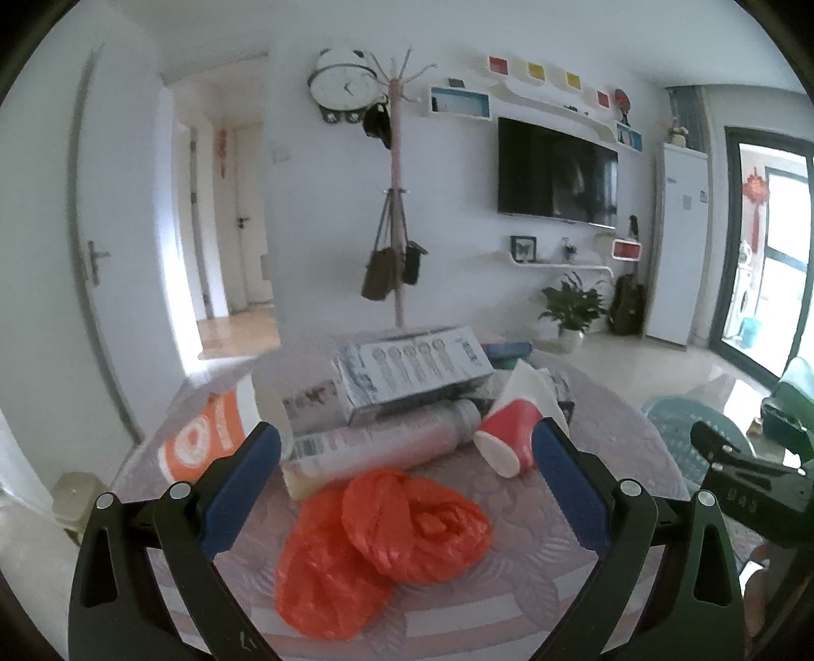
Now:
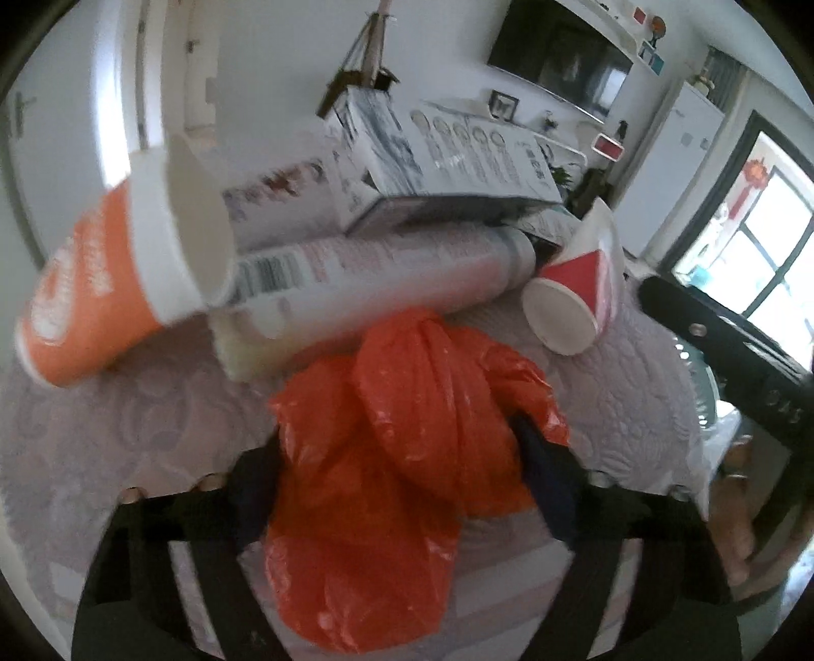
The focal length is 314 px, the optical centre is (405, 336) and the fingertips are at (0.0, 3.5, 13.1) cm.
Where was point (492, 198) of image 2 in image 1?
[428, 392]
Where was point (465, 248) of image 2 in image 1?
[419, 424]
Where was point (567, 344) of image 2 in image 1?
[508, 471]
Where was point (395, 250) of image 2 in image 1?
[374, 432]
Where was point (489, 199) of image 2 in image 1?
[426, 393]
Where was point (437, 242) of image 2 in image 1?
[401, 423]
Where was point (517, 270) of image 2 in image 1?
[464, 428]
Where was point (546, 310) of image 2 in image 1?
[491, 450]
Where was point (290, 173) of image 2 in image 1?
[320, 390]
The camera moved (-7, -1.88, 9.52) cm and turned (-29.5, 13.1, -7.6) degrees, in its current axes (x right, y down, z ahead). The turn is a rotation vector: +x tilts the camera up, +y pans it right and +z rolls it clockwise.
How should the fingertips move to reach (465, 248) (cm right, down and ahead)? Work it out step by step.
Same point in image 1: (419, 424)
Lens distortion: small
Corrected for the turn = (419, 424) rotated by (29.5, -13.1, 7.6) degrees = (344, 255)
Disparity in x = 344 - 465 = -121 px
Pixels from centre = 344 - 405 = -61 px
Depth = (focal length * move right - pixels from centre * move ahead) / disparity = (314 * (-7) - (-61) * 9.52) / (-121) = (-2198 - (-580.72)) / (-121) = -1617.28 / (-121) = 13.4 cm
Right of the camera ~ 2.7 cm
Down from the camera ~ -3.9 cm
From the fingertips = (right, down, depth) - fingertips = (2.7, -3.9, 13.4) - (0.0, 3.5, 13.1) = (2.7, -7.4, 0.3) cm
Between the fingers? no
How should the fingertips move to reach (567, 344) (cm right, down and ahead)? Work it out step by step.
Same point in image 1: (508, 471)
Lens distortion: large, but it has little effect on this depth
Corrected for the turn = (508, 471) rotated by (29.5, -13.1, 7.6) degrees = (420, 306)
Disparity in x = 420 - 567 = -147 px
Pixels from centre = 420 - 405 = 15 px
Depth = (focal length * move right - pixels from centre * move ahead) / disparity = (314 * (-7) - 15 * 9.52) / (-147) = (-2198 - 142.8) / (-147) = -2340.8 / (-147) = 15.9 cm
Right of the camera ~ 9.0 cm
Down from the camera ~ 0.4 cm
From the fingertips = (right, down, depth) - fingertips = (9.0, 0.4, 15.9) - (0.0, 3.5, 13.1) = (9.0, -3.1, 2.8) cm
Between the fingers? no
